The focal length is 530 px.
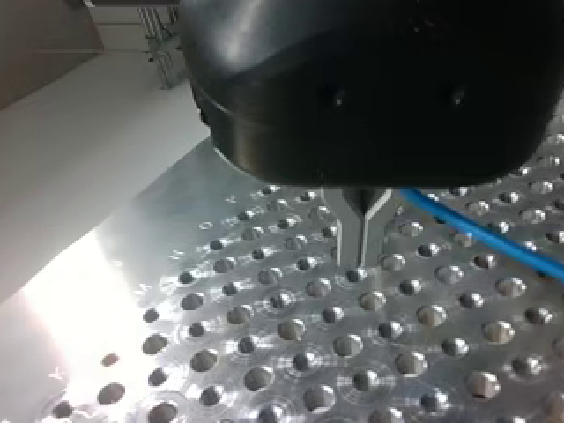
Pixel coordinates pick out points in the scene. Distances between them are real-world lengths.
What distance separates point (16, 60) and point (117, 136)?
87.2cm

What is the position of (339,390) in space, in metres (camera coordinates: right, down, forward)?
(0.016, 0.051, 0.151)

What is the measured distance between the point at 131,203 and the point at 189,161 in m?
0.04

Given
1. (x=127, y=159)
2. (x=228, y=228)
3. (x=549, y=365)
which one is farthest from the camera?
(x=127, y=159)

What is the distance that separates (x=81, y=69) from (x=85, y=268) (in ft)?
10.02

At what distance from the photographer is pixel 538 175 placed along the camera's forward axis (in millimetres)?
216

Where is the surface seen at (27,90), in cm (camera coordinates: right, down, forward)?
(-125.5, -59.5, 278.1)

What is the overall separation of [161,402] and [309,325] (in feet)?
0.17

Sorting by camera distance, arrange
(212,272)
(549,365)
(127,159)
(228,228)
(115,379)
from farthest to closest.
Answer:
(127,159) → (228,228) → (212,272) → (115,379) → (549,365)

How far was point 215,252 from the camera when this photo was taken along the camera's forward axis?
0.21 m

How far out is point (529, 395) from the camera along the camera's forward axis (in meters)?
0.14

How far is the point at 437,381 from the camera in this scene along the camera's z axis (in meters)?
0.15

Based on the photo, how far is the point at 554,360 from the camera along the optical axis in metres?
0.14

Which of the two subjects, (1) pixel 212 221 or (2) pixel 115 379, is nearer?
(2) pixel 115 379

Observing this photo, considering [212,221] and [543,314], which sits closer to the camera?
[543,314]

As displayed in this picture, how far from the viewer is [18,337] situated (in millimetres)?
195

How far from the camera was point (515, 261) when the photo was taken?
17.9 centimetres

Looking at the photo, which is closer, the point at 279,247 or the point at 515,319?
the point at 515,319

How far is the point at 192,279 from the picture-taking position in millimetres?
203

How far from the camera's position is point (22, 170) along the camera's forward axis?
2.14 metres

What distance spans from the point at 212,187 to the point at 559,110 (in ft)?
0.57

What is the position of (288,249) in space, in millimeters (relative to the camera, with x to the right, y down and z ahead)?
(2, 15, 208)

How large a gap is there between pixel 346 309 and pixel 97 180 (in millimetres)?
1936
